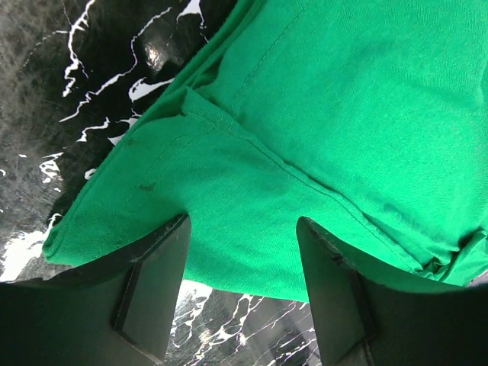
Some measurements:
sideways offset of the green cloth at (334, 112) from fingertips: 4.7 centimetres to the right
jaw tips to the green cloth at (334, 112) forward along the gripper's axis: 4.5 centimetres
